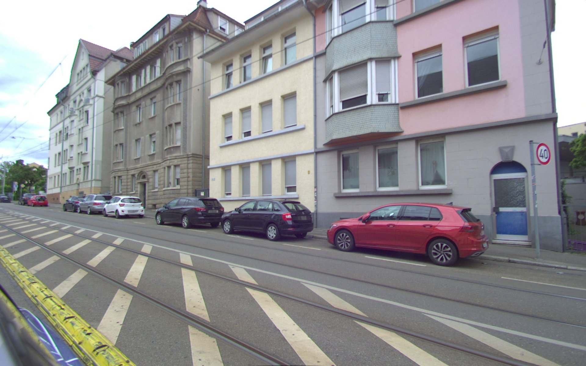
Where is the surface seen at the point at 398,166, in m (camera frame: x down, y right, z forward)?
(-0.63, 4.47, 12.36)

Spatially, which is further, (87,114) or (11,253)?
(87,114)

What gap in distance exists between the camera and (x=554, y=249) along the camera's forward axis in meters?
8.42

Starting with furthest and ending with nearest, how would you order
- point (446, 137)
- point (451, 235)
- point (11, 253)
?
1. point (446, 137)
2. point (11, 253)
3. point (451, 235)

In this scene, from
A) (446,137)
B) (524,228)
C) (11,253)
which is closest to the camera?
(11,253)

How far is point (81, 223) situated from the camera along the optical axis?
16.3 m

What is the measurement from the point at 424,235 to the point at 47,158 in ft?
201

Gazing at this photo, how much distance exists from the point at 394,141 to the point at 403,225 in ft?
17.2

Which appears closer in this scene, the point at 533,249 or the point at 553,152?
the point at 553,152

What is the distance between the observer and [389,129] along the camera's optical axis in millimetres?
11698

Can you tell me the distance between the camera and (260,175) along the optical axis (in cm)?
1692

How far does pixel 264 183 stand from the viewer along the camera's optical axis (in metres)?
16.8

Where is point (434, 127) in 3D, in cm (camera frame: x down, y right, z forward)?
(-190, 524, 1093)

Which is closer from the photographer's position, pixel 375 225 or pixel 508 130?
pixel 375 225

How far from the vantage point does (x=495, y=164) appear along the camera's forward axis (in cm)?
980

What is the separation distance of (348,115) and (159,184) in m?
18.6

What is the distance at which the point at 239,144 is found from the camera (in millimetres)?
17990

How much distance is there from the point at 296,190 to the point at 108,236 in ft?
26.5

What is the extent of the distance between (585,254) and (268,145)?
41.9 feet

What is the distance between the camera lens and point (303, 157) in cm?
1479

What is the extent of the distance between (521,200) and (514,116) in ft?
8.20

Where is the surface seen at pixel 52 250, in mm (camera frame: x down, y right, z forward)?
(1766, -6282, 8113)

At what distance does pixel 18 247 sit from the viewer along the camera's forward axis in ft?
27.7
